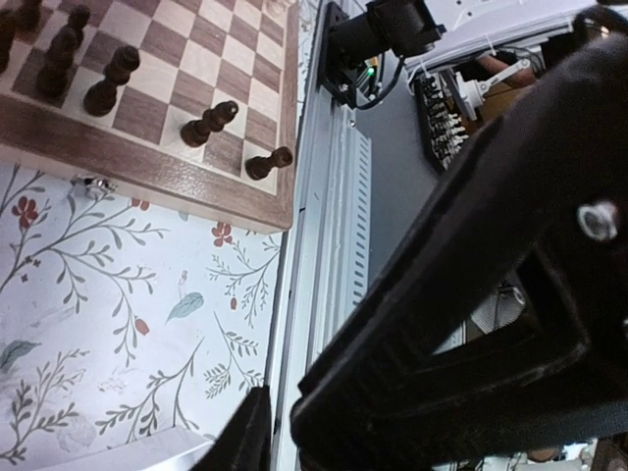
**how far away is point (98, 75) from the camera in this shot
[cm] Format: JSON**
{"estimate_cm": 14.6}

**Determine the distance from point (98, 351) to point (287, 116). [cm] Format: JSON**
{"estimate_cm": 22.2}

**How far is point (183, 433) away from point (98, 75) in cm? Format: JSON**
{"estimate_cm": 21.2}

**Estimate the real-world distance between point (62, 52) and point (28, 227). [cm] Format: JSON**
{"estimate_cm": 8.8}

**If I'm looking through this camera, how far away is point (287, 116) in cm? Format: JSON**
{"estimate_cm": 26.8}

**For this image, is the camera closer to point (183, 433) or not, when compared with point (78, 427)? Format: JSON**
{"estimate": false}

